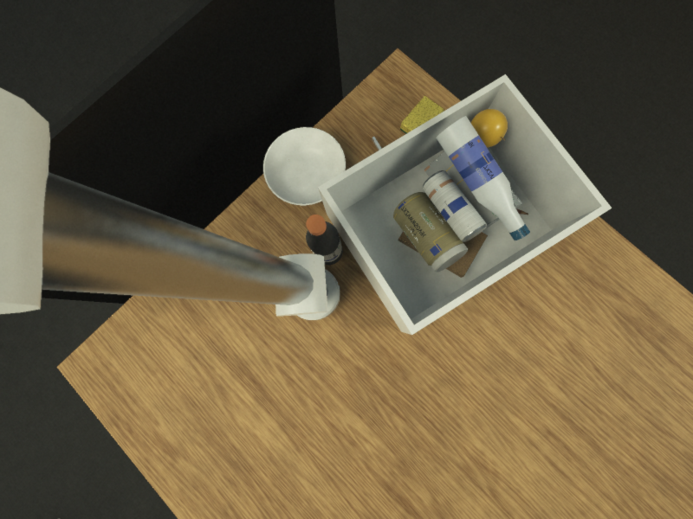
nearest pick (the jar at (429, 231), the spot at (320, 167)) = jar at (429, 231)
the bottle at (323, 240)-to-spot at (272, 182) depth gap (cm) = 18.1
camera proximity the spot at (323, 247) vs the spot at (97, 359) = spot at (323, 247)
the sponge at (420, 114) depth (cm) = 80.9
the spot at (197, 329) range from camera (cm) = 78.1
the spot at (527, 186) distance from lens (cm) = 77.1
